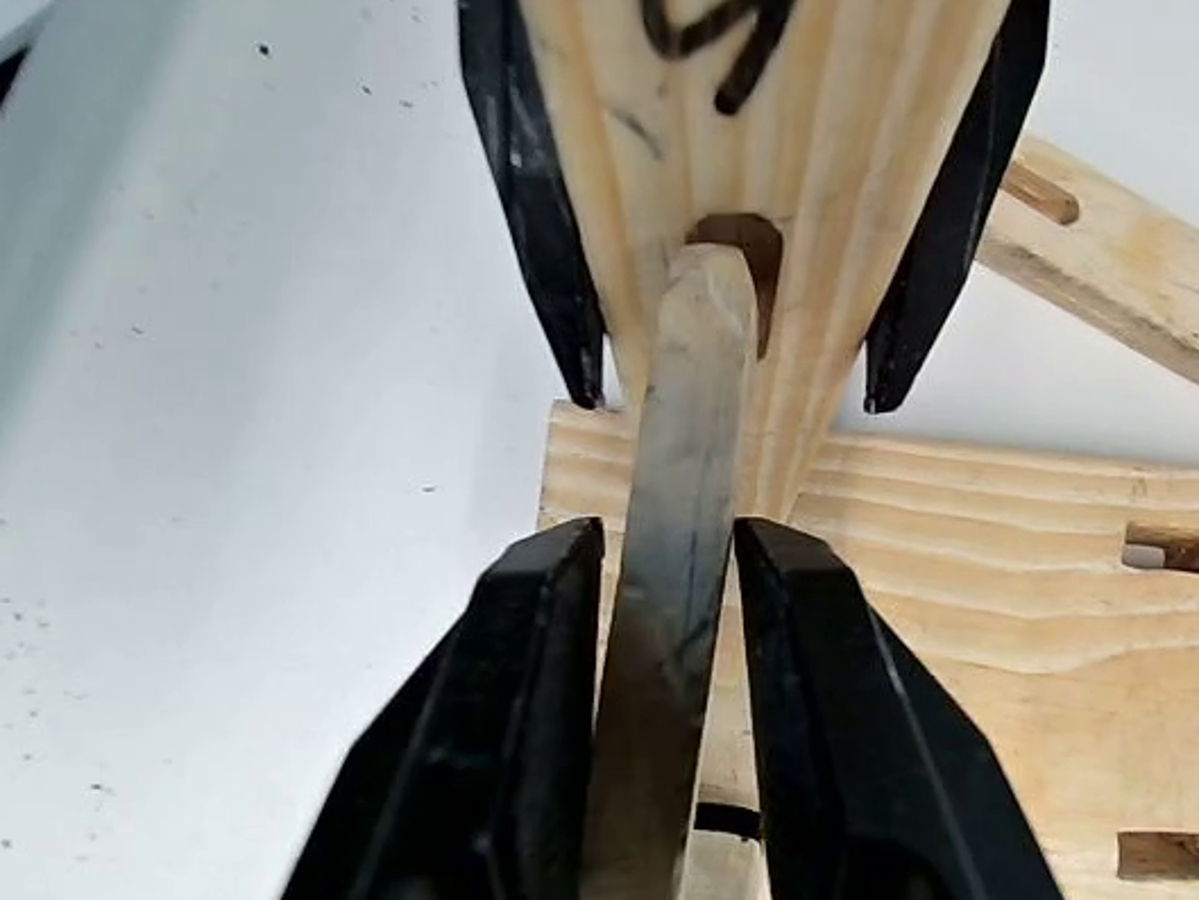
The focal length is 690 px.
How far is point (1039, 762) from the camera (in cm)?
17.6
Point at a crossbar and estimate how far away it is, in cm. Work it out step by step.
Location: (678, 520)
Opposite edges: (609, 635), (713, 650)
Span in pixels = √((713 − 609)² + (650 − 635)²) = 105 px
Actual span ≈ 1.3 cm
Distance from the camera = focal length × actual span / span in pixels = 690 × 1.3 / 105 = 8.5 cm
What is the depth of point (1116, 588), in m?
0.185
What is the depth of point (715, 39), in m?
0.084
